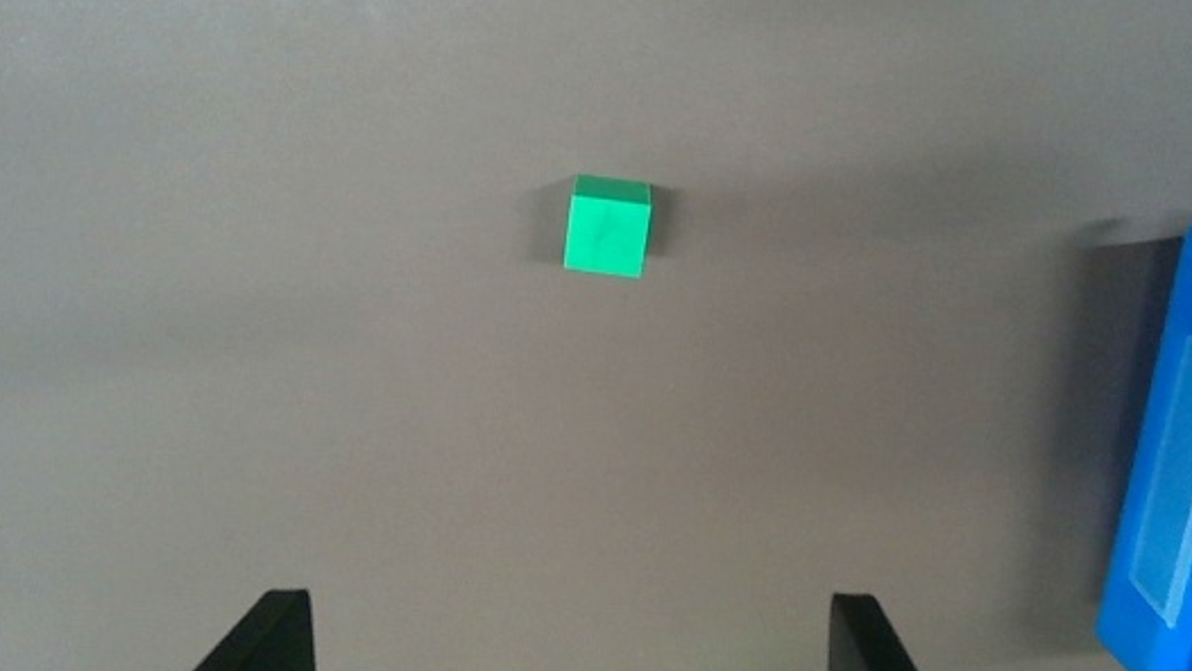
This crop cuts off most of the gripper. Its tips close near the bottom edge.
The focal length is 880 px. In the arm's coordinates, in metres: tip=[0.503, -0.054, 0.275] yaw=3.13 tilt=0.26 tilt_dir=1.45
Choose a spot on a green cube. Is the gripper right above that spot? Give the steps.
Green cube: pixel (608, 227)
Spot straight below the gripper: (619, 268)
Error right in the picture ~ -0.005 m
Error up in the picture ~ 0.019 m
Picture right, in the arm's axes = (cos(yaw), sin(yaw)) = (cos(3.13), sin(3.13)) = (-1.000, 0.012)
Picture up, in the arm's axes = (-sin(yaw), cos(yaw)) = (-0.012, -1.000)
Move = error right * picture right + error up * picture up = -0.005 * (-1.000, 0.012) + 0.019 * (-0.012, -1.000) = (0.005, -0.019) m
New position = tip + move = (0.503, -0.054) + (0.005, -0.019) = (0.508, -0.073) m
Length of the move = sqrt(0.005**2 + (-0.019)**2) = 0.01965 m
Lined up (within 0.02 m)? 0.01965 < 0.02, so yes
